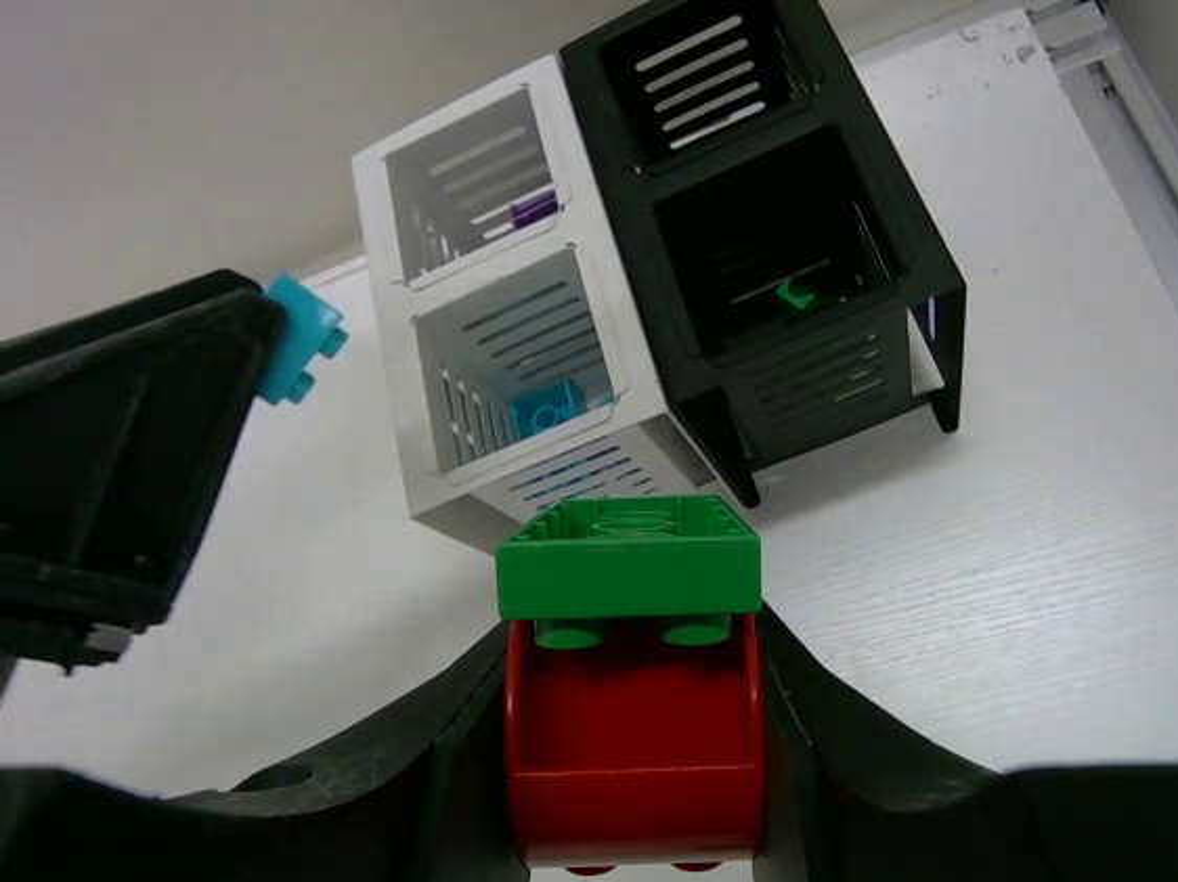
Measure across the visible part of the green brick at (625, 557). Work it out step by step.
Real size ≈ 3.2 cm
Edges: (495, 562), (761, 552)
Size in pixels = sqrt((761 - 495)^2 + (562 - 552)^2) = 266 px
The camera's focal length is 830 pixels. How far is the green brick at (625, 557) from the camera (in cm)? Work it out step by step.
Distance from the camera = focal length * real size / size in pixels = 830 * 3.2 / 266 = 10.0 cm
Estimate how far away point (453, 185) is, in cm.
39.7
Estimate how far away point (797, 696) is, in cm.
9.6
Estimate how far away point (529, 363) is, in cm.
39.1
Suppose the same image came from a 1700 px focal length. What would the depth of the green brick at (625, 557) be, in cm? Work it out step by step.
Distance from the camera = focal length * real size / size in pixels = 1700 * 3.2 / 266 = 20.5 cm
